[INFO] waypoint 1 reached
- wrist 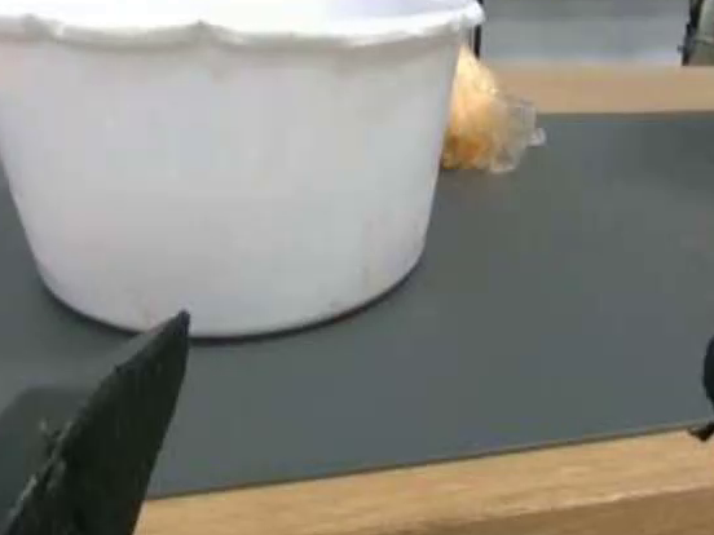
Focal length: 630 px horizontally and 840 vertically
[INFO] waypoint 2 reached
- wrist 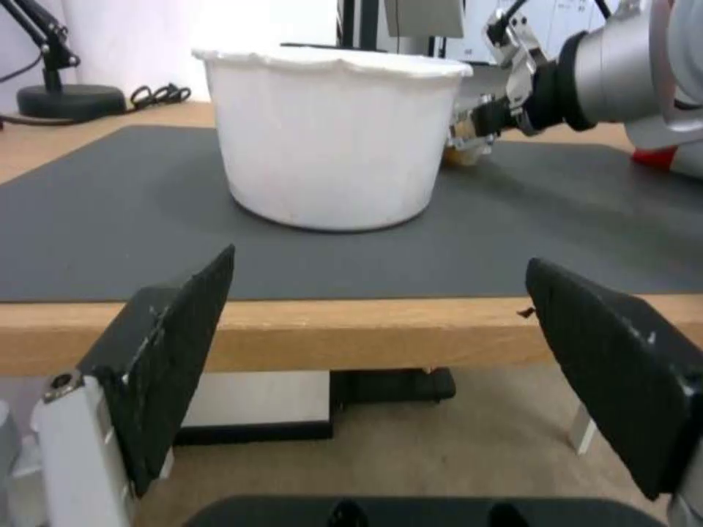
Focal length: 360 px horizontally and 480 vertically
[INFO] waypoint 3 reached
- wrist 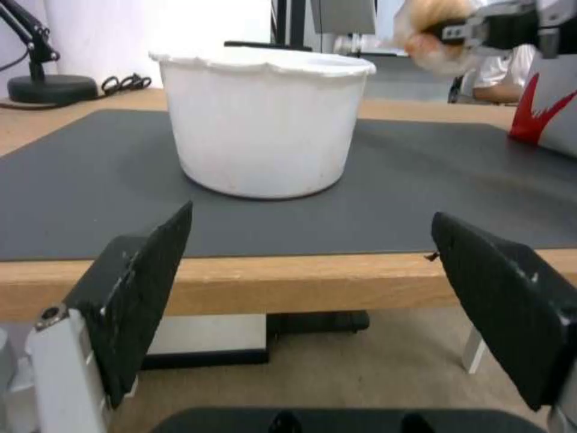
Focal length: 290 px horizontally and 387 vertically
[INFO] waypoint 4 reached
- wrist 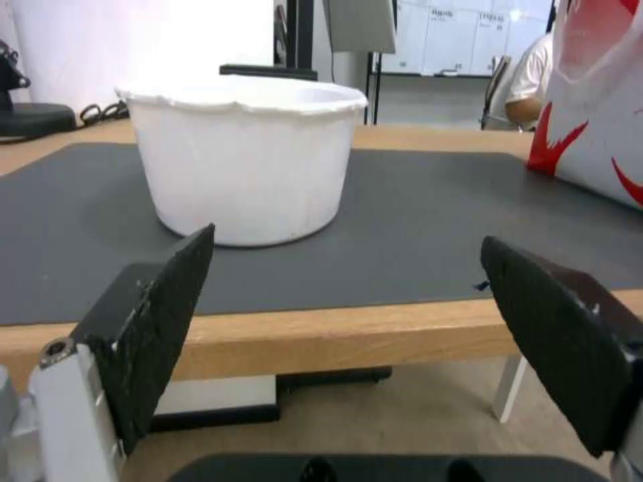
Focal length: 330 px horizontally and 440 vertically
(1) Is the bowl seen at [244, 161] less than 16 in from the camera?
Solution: yes
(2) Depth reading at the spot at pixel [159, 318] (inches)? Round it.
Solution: 3 in
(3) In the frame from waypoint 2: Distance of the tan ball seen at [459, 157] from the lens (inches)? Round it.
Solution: 18 in
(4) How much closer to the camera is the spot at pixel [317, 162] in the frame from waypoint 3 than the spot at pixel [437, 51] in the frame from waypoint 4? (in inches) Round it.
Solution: 97 in
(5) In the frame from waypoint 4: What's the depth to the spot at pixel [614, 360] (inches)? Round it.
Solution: 3 in
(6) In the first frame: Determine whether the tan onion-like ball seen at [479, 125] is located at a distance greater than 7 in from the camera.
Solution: yes
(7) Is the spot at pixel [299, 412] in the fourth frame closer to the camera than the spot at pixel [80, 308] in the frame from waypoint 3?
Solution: no
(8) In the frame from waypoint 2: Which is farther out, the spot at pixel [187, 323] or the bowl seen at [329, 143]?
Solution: the bowl seen at [329, 143]
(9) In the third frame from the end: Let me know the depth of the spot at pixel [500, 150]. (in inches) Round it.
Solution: 21 in
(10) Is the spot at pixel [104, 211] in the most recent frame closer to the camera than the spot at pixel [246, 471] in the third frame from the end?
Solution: yes
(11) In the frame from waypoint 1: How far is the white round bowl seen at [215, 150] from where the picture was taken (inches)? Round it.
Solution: 9 in
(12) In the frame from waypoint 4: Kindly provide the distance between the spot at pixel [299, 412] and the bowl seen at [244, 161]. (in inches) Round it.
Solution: 41 in
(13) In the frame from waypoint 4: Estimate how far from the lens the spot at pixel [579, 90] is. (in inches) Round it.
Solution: 17 in
